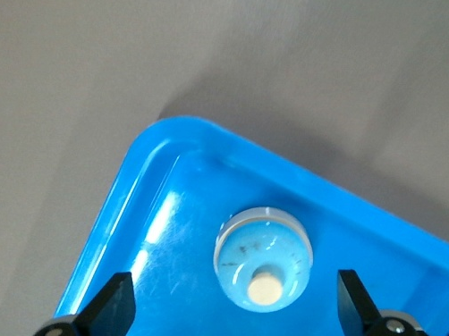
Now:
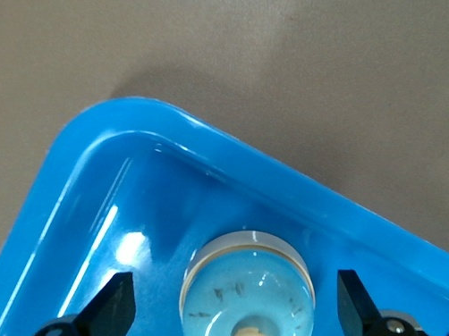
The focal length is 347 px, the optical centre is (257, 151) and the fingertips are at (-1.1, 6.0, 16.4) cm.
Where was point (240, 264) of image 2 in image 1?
[257, 230]
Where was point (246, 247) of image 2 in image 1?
[262, 219]
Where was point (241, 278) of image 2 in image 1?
[258, 240]
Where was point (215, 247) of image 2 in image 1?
[239, 219]
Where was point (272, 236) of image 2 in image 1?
[280, 210]
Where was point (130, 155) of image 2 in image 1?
[178, 154]
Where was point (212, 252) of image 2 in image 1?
[237, 222]
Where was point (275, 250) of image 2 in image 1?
[283, 220]
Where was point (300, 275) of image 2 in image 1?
[300, 238]
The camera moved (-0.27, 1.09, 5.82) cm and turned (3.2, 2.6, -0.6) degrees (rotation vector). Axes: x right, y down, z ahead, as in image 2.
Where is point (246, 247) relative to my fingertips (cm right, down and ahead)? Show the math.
In image 1: (262, 219)
Lens distortion: small
Corrected for the turn = (262, 219) rotated by (-3.2, -2.6, 0.6) degrees = (245, 239)
Parallax in y = 239 - 247 = -8 px, too small to triangulate
Depth by eye: about 15.4 cm
Right of the camera = (x - centre x) * depth / focal length = (246 - 257) * 15.4 / 347 = -0.5 cm
Down from the camera = (y - centre y) * depth / focal length = (247 - 151) * 15.4 / 347 = 4.3 cm
From the fingertips = (right, down, depth) - fingertips = (-0.5, 4.3, 15.4) - (-1.1, 6.0, 16.4) = (0.6, -1.7, -1.0) cm
Would closing now pinch that exact spot? maybe
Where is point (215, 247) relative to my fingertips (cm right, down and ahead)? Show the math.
In image 1: (239, 219)
Lens distortion: small
Corrected for the turn = (239, 219) rotated by (-3.2, -2.6, 0.6) degrees = (222, 239)
Parallax in y = 239 - 247 = -8 px, too small to triangulate
Depth by eye: about 15.9 cm
Right of the camera = (x - centre x) * depth / focal length = (215 - 257) * 15.9 / 347 = -1.9 cm
Down from the camera = (y - centre y) * depth / focal length = (247 - 151) * 15.9 / 347 = 4.4 cm
From the fingertips = (right, down, depth) - fingertips = (-1.9, 4.4, 15.9) - (-1.1, 6.0, 16.4) = (-0.8, -1.6, -0.5) cm
Would closing now pinch that exact spot? maybe
